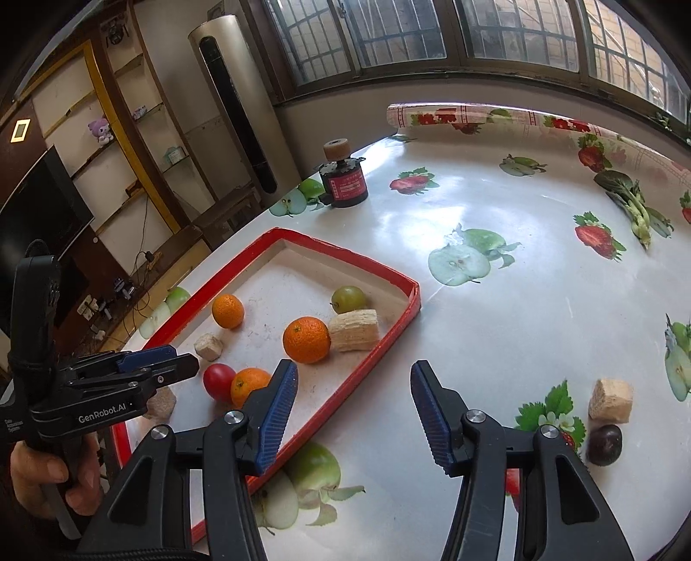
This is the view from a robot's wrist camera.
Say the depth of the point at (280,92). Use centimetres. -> Estimated at 151.2 cm.
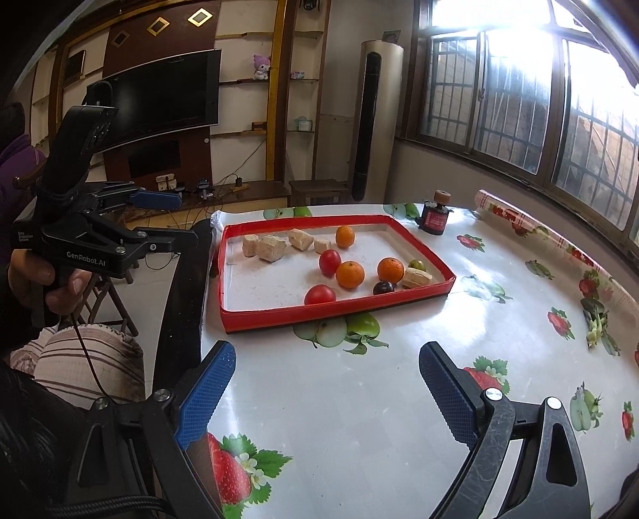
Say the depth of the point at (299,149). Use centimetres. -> Estimated at 198.5 cm.
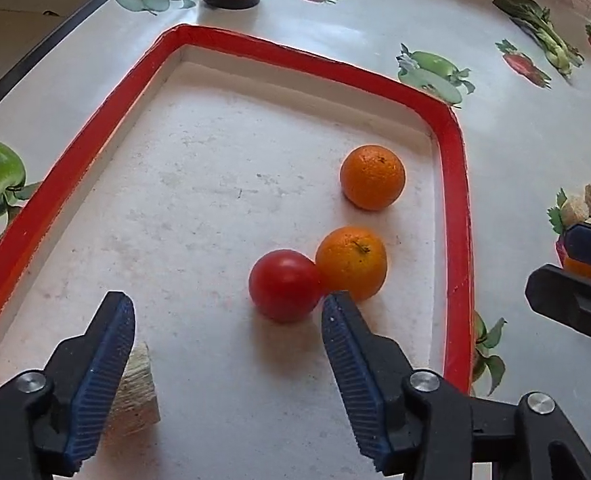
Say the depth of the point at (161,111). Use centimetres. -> Estimated at 24.4 cm.
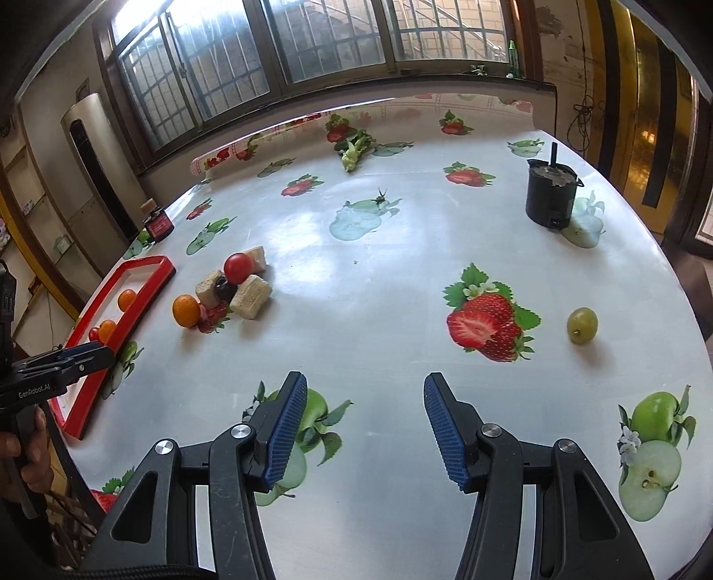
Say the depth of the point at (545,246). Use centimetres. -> Estimated at 22.6 cm.
